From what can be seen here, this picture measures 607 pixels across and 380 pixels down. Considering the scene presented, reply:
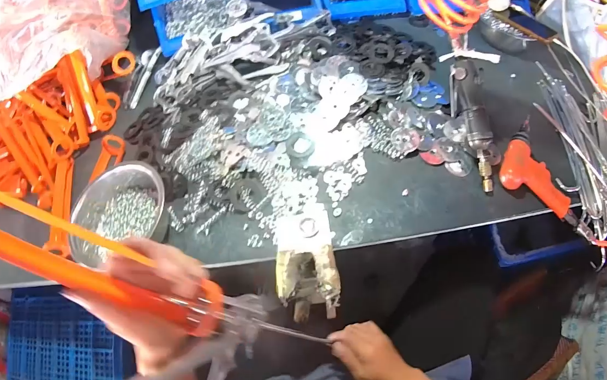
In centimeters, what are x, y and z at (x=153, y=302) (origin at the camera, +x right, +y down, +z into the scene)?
(-12.6, 9.4, 25.2)

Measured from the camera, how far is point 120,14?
2.265 feet

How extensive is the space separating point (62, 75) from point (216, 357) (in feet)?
2.399

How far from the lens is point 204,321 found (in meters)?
0.277

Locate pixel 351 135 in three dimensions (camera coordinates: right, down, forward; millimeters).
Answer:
(81, -91, 550)

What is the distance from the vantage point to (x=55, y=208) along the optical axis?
0.523 meters

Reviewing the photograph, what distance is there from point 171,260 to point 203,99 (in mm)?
470

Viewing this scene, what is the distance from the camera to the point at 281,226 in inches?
19.26

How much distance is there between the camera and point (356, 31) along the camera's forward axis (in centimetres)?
73.4

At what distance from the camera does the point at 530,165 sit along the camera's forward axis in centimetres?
45.7

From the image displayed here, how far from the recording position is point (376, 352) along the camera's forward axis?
1.263 ft

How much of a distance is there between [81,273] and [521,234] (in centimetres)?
94.2

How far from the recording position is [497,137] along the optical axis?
0.516 metres

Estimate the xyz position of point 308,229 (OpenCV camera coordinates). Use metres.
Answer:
(0.007, 0.056, 0.477)

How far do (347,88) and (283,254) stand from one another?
317mm

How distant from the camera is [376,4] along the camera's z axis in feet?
2.433
